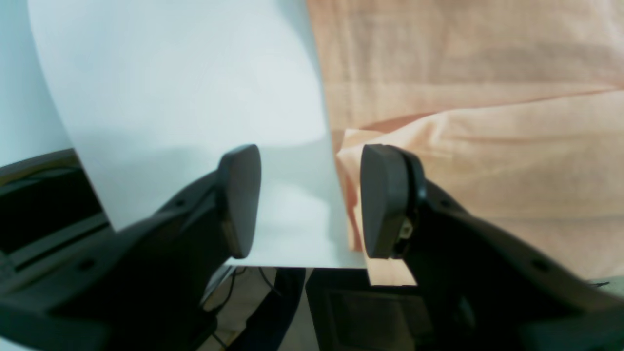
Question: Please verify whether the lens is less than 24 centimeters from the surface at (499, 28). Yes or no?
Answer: yes

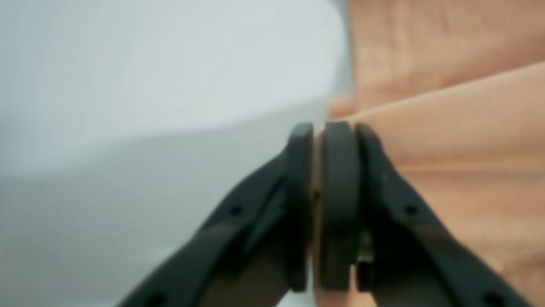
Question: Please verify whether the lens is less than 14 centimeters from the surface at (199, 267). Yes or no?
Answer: yes

